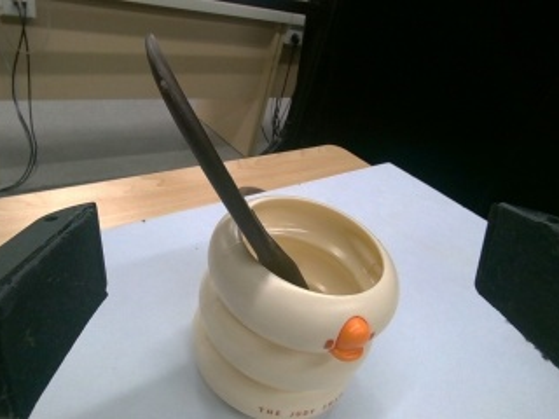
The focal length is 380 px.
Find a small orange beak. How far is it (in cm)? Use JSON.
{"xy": [353, 336], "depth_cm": 16.3}
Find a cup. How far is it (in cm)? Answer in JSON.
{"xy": [283, 336], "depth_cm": 16.9}
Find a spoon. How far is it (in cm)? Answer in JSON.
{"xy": [273, 259], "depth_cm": 16.9}
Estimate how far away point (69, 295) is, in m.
0.076
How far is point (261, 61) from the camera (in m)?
1.736
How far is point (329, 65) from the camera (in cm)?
136.8
